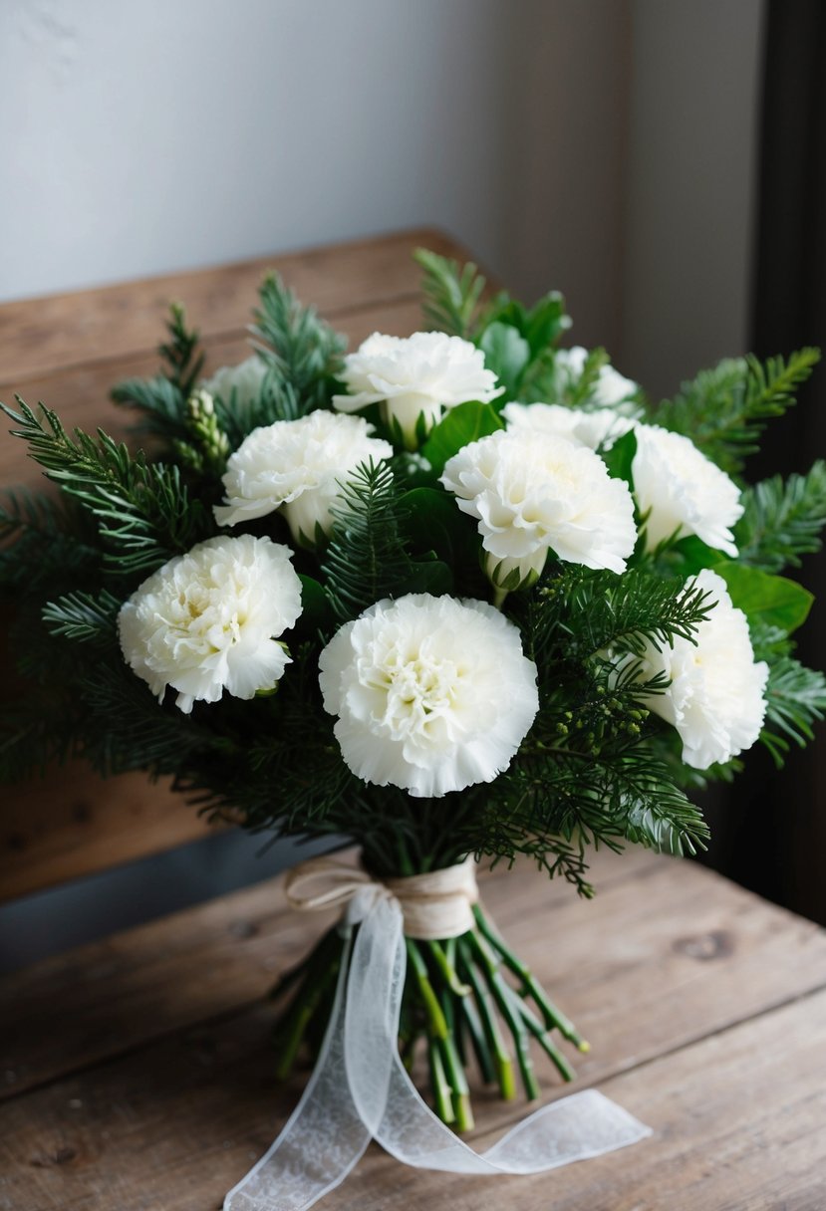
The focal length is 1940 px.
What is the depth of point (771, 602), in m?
0.715
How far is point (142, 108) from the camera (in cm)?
85.9
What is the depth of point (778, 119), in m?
0.880
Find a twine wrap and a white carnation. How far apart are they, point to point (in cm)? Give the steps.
Twine wrap: at (411, 891), depth ≈ 73.4 cm
White carnation: at (427, 693), depth ≈ 62.1 cm
Difference in the image plane ≈ 8.1 cm
Depth difference = 73.4 − 62.1 = 11.3 cm
Total distance = √(difference in the image plane² + depth difference²) = √(8.1² + 11.3²) = 13.9 cm
